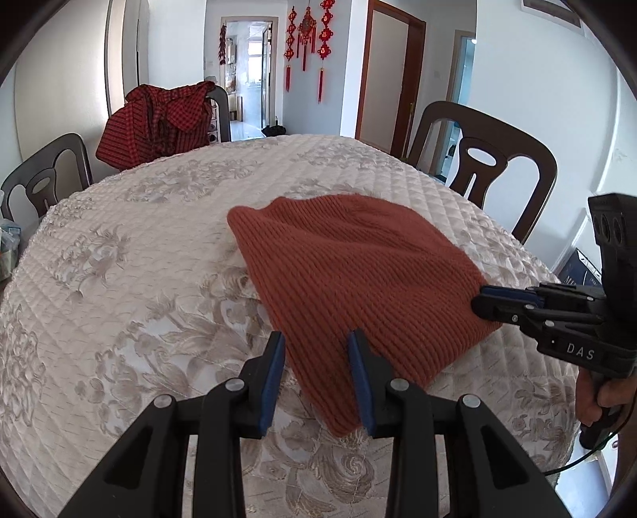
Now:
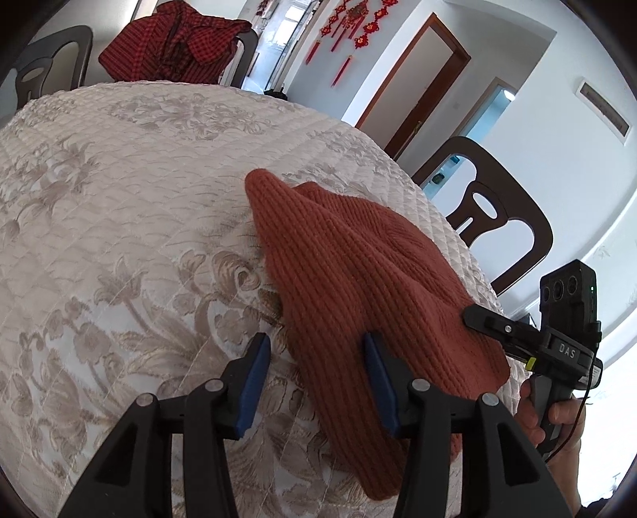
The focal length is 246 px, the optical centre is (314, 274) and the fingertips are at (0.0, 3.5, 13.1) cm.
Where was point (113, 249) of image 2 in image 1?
[154, 287]
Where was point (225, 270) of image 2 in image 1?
[230, 279]
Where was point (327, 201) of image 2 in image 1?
[295, 207]
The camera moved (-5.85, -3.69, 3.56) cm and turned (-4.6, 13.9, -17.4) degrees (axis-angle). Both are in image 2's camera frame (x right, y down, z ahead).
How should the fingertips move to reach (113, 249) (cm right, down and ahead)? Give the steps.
Same point in image 1: (154, 287)
Lens distortion: too large to triangulate
Depth by eye ≈ 11.2 cm
Right of the camera ≈ -12.2 cm
Down from the camera ≈ -1.5 cm
From the fingertips = (right, down, depth) − fingertips = (-12.2, -1.5, 11.2) − (0.0, 3.5, 13.1) = (-12.2, -5.0, -1.9) cm
Between the fingers? no
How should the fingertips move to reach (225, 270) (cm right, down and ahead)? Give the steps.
Same point in image 1: (230, 279)
Lens distortion: small
Without the rotation = (230, 279) rotated by (4.6, -13.9, 17.4) degrees = (162, 220)
Disparity in x = 162 − 225 = -63 px
Pixels from centre = 162 − 314 = -152 px
Depth = (focal length × move right − pixels from centre × move ahead) ÷ disparity = (246 × (-5.85) − (-152) × 3.56) ÷ (-63) = (-1439.1 − (-541.12)) ÷ (-63) = -897.98 ÷ (-63) = 14.3 cm
Right of the camera ≈ -5.5 cm
Down from the camera ≈ -0.2 cm
From the fingertips = (right, down, depth) − fingertips = (-5.5, -0.2, 14.3) − (0.0, 3.5, 13.1) = (-5.5, -3.7, 1.2) cm
Between the fingers? no
